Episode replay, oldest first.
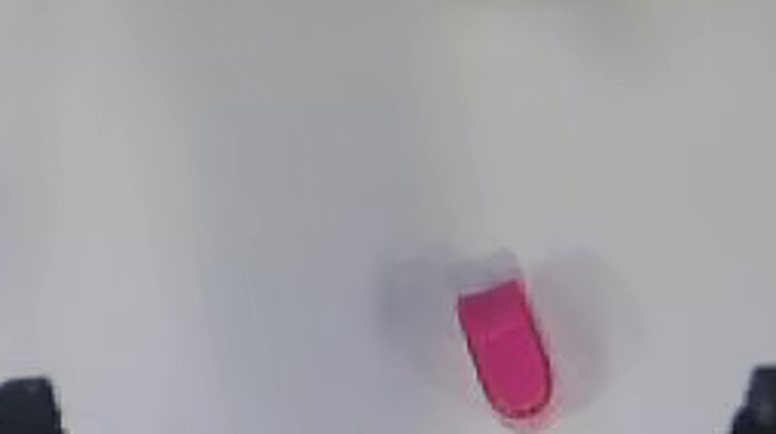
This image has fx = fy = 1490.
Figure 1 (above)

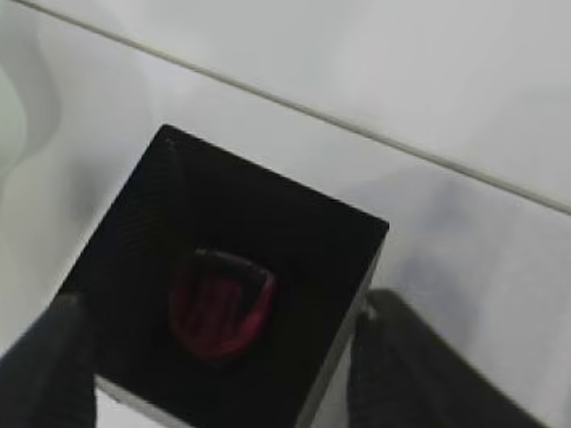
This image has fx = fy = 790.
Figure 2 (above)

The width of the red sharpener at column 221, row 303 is 3.8 cm.
